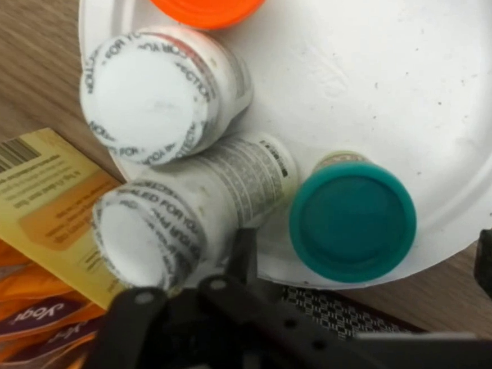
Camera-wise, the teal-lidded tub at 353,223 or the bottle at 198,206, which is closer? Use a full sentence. In this photo, of the teal-lidded tub at 353,223 and the bottle at 198,206, the one closer to the camera is the bottle.
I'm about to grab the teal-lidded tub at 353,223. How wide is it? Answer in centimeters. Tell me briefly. The teal-lidded tub at 353,223 is roughly 5.1 centimeters across.
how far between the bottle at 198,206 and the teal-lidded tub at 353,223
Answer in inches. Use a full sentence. The estimated distance from the teal-lidded tub at 353,223 to the bottle at 198,206 is 2.5 inches.
